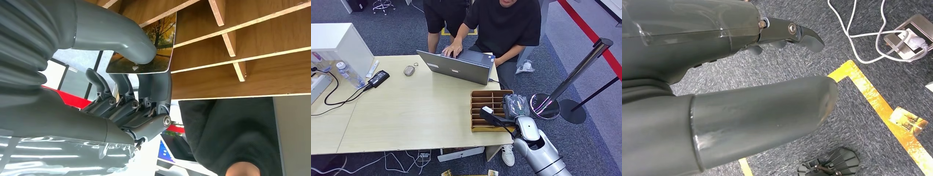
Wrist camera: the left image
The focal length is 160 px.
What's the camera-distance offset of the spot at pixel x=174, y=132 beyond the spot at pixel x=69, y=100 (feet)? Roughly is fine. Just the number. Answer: 2
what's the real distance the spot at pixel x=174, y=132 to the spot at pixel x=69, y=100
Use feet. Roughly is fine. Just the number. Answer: 3
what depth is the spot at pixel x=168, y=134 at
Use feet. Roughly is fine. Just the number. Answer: 4
